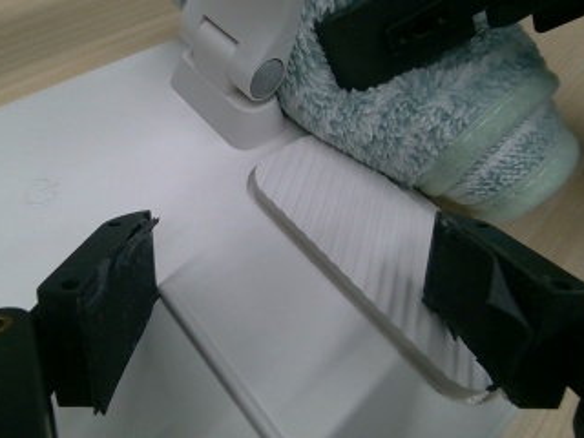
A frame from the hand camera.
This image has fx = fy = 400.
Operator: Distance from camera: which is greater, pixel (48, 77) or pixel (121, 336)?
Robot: Pixel (48, 77)
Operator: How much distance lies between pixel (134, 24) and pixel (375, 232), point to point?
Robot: 6.5 in
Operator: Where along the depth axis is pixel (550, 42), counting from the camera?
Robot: 9.4 in
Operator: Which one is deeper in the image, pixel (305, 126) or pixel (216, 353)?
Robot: Pixel (305, 126)
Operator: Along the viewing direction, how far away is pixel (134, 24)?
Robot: 7.6 in
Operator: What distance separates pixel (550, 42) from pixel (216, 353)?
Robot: 10.2 in
